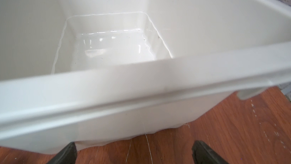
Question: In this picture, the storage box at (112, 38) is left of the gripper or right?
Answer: Easy: left.

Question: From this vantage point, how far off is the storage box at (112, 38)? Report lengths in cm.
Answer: That's 27.8 centimetres.

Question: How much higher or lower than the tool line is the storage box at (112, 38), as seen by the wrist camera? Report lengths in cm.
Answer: Approximately 4.6 centimetres up.

